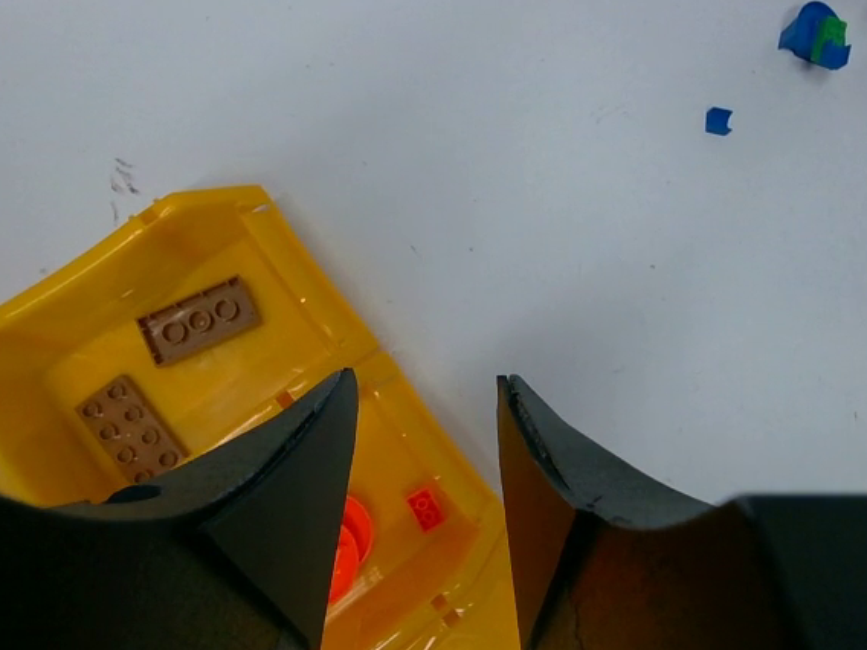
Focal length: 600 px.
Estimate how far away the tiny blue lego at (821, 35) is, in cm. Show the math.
True span ≈ 4.6 cm
Endpoints: (793, 21), (849, 49)
Apparent span = √((849 − 793)² + (49 − 21)²) = 63 px
Depth = focal length × true span ÷ apparent span = 600 × 4.6 ÷ 63 = 43.8 cm
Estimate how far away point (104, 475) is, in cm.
32.7
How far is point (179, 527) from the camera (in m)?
0.058
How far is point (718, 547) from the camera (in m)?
0.039
